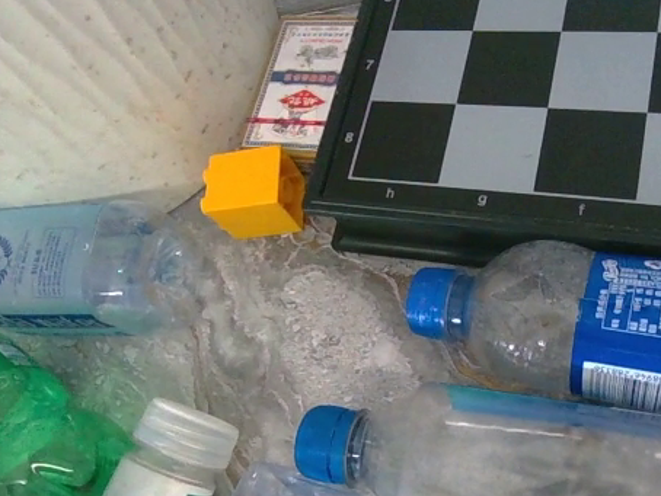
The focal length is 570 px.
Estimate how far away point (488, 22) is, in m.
0.258
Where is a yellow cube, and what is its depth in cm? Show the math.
Location: (255, 186)
Opposite edges: (248, 150), (257, 236)
Size in the image = sqrt((257 - 248)^2 + (236 - 150)^2) = 86 px
True size ≈ 4.3 cm
Distance = focal length * true size / size in the image = 570 * 4.3 / 86 = 28.5 cm
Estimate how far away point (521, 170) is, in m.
0.232
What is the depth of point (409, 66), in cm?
26.0
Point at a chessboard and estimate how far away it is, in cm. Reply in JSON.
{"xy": [642, 118], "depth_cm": 22.8}
